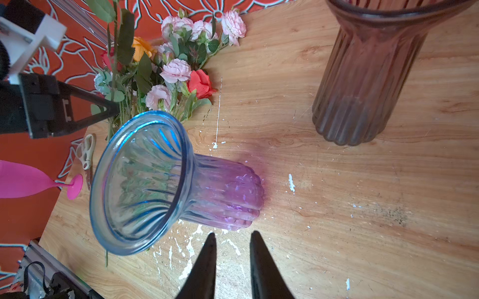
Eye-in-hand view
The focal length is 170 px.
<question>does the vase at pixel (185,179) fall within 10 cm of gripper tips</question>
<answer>yes</answer>
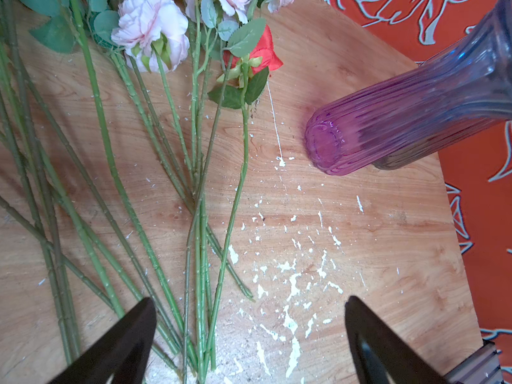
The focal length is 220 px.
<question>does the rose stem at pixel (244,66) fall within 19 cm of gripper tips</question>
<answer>no</answer>
